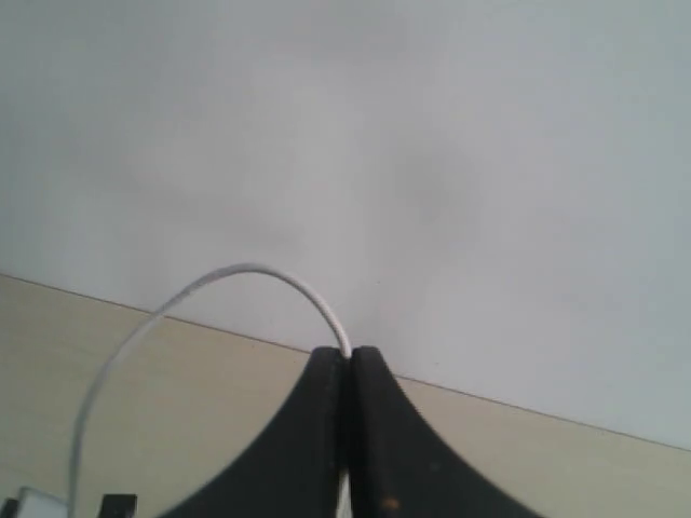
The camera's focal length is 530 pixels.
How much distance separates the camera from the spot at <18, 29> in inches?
26
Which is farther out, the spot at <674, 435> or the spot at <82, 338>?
spot at <82, 338>
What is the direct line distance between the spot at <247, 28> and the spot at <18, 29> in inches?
12
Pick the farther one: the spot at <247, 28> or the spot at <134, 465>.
spot at <134, 465>
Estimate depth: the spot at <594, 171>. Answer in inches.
21
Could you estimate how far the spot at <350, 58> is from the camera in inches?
21
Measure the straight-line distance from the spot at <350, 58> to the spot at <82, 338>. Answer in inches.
24
